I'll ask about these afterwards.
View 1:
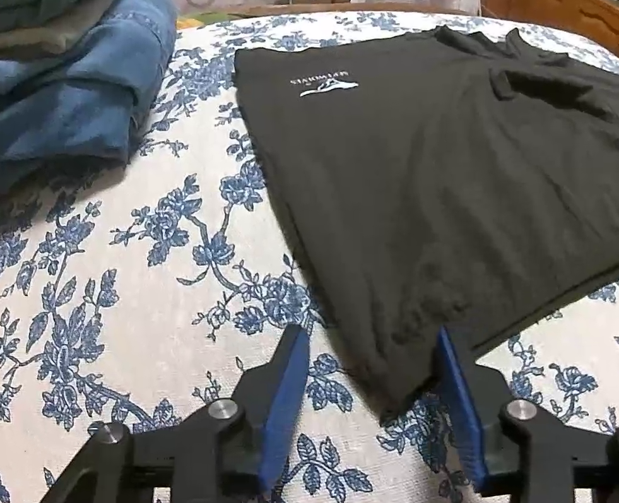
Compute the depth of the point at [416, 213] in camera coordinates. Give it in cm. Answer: Roughly 16.9 centimetres.
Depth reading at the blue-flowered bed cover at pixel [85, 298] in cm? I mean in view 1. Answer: Its depth is about 15.2 centimetres.
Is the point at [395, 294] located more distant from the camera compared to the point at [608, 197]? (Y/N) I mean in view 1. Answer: N
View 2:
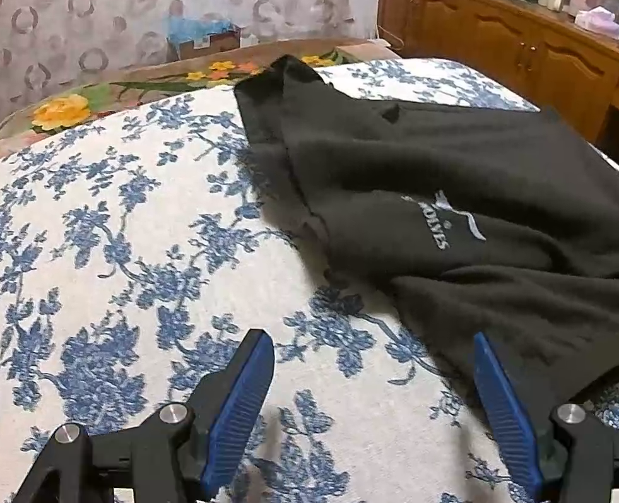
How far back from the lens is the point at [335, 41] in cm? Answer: Roughly 136.5 centimetres from the viewpoint.
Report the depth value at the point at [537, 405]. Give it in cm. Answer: Maybe 7.1 centimetres.
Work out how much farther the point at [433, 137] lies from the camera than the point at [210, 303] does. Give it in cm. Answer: by 8.6 centimetres
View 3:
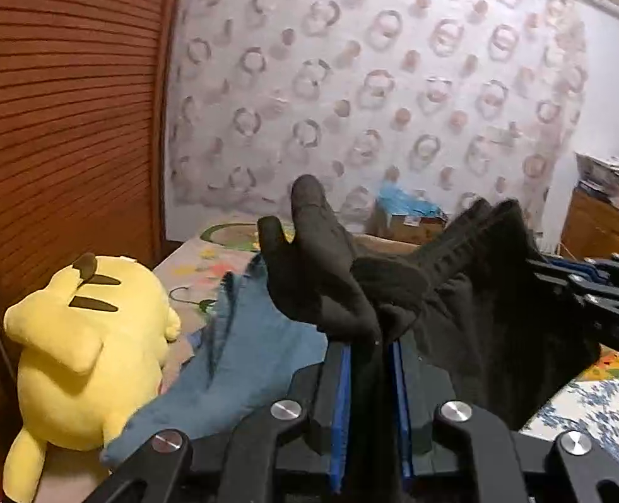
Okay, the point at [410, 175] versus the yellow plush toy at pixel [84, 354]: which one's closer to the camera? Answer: That would be the yellow plush toy at pixel [84, 354].
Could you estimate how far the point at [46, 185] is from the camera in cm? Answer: That's 63.5 centimetres.
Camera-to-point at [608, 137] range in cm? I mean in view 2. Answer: 101.7 centimetres or so.
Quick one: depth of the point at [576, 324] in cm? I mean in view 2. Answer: It's 14.0 centimetres away.
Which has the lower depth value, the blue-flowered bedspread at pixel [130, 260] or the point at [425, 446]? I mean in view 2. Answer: The point at [425, 446], I think.
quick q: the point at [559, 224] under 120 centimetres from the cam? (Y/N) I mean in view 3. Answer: N
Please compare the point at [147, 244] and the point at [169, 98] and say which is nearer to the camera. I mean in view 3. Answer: the point at [147, 244]
